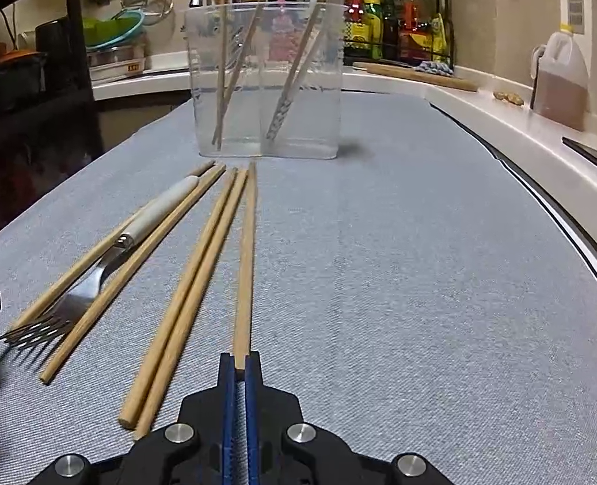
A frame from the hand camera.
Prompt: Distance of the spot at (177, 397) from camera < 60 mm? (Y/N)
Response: N.

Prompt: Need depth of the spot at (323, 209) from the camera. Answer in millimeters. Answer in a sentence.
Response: The spot at (323, 209) appears at a camera distance of 246 mm.

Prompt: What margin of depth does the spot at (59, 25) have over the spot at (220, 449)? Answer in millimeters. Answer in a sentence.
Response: Measured from the camera, the spot at (59, 25) sits behind the spot at (220, 449) by 630 mm.

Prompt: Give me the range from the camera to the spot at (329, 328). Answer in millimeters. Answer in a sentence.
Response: The range from the camera to the spot at (329, 328) is 149 mm.

